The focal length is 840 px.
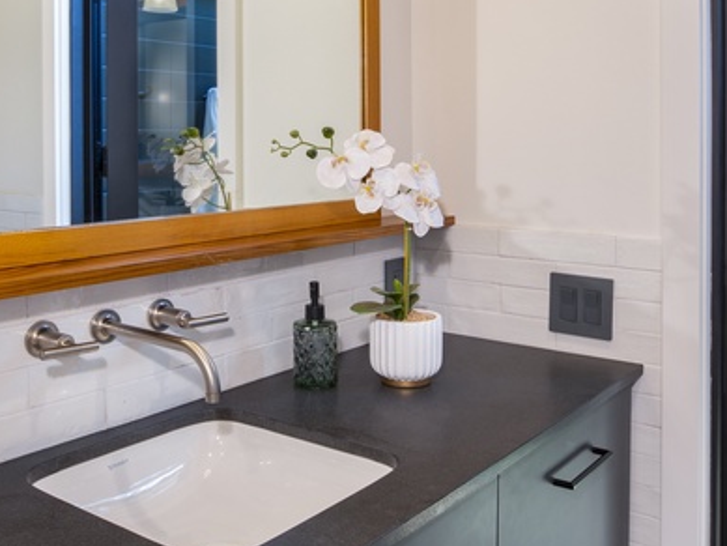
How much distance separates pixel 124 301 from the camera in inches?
52.9

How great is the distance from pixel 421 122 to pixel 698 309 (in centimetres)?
73

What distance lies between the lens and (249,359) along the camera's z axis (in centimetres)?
160

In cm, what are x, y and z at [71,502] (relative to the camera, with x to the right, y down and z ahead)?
(-41, 31, 120)

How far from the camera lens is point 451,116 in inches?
77.7

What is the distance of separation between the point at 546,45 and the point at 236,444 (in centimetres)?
106

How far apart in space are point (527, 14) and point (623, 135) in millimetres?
339

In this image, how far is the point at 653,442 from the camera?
1.81 meters

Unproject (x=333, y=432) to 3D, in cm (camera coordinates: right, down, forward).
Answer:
(-5, 24, 135)

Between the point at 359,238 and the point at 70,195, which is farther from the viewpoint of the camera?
the point at 359,238

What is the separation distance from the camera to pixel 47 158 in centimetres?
121

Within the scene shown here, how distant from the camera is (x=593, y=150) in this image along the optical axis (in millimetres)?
1796

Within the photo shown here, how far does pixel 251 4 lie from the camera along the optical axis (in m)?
1.57

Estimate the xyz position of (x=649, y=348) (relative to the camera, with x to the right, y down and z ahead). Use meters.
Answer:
(0.57, 0.14, 1.79)

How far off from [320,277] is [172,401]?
1.50 feet

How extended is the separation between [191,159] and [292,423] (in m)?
0.48

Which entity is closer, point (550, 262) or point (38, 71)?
point (38, 71)

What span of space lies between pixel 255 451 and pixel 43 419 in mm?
332

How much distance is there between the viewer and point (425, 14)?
77.6 inches

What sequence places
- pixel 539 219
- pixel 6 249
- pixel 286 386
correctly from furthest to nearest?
pixel 539 219
pixel 286 386
pixel 6 249

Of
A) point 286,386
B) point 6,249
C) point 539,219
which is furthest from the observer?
point 539,219

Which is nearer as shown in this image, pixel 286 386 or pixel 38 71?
pixel 38 71

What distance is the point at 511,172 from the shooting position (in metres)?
1.91
